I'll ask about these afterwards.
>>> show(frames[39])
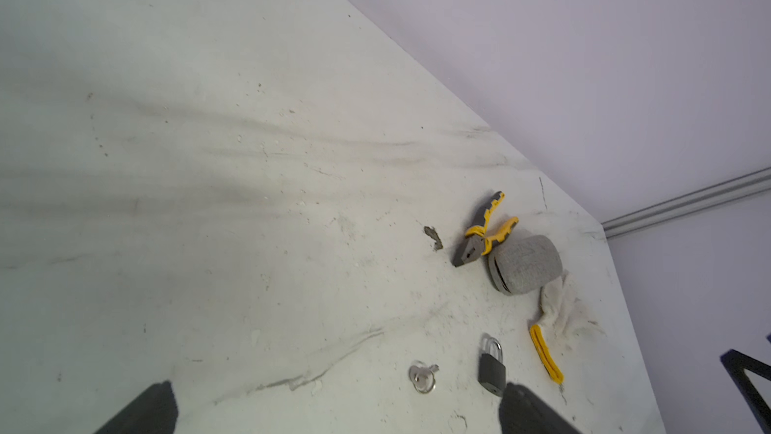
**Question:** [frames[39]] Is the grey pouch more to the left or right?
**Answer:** right

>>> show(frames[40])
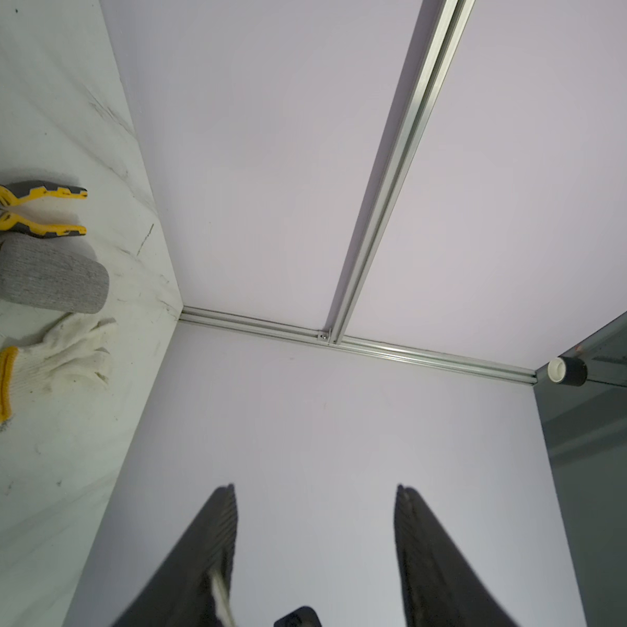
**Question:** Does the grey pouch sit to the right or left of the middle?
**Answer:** left

